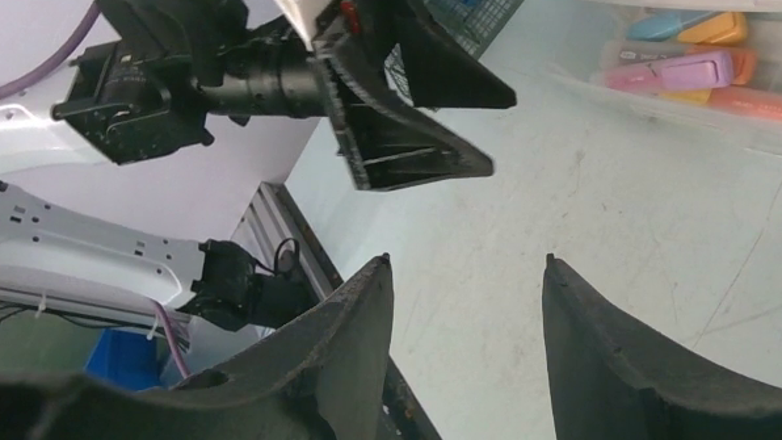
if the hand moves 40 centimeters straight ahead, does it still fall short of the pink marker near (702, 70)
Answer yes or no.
No.
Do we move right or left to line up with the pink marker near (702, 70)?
Right!
